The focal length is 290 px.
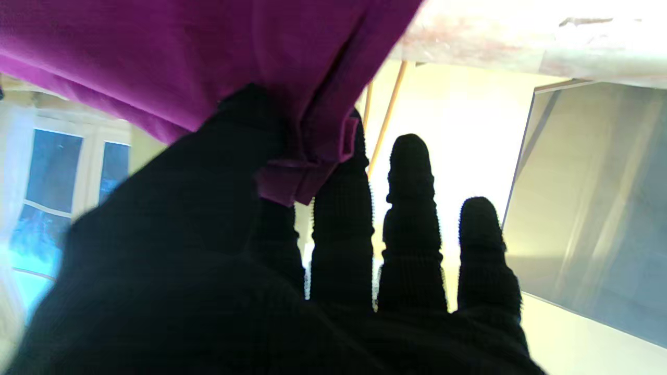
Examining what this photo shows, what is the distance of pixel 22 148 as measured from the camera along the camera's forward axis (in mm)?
754

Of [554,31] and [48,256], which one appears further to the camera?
[48,256]

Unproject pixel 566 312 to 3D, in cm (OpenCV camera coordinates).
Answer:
(47.2, 26.5, 57.6)

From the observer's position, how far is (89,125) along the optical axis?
2.406 feet

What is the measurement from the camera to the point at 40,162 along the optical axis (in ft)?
2.45

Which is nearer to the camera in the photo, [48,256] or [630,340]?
[630,340]

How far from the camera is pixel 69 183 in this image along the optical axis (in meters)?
0.73

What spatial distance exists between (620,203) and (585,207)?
5.7 centimetres

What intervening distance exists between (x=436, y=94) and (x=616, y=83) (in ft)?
0.95

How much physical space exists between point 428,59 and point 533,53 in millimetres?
173

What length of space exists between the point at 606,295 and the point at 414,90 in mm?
559

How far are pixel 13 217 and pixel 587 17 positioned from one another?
123.2cm

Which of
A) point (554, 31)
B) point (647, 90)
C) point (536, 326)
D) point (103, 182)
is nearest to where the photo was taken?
point (554, 31)

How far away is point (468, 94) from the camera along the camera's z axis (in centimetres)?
58.6

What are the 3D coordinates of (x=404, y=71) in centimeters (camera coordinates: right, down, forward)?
(14.9, -24.4, 61.8)

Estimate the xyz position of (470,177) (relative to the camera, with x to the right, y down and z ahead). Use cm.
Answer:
(28.7, -1.2, 60.6)

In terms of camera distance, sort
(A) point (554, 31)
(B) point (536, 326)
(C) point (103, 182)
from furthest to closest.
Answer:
(C) point (103, 182)
(B) point (536, 326)
(A) point (554, 31)

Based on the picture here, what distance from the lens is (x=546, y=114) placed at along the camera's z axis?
1.811 feet

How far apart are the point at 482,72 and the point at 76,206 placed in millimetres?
1021

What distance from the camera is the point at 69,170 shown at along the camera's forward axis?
0.74m

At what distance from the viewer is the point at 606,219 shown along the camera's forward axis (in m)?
0.54

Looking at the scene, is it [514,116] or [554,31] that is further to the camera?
[514,116]

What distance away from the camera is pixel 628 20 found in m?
0.25
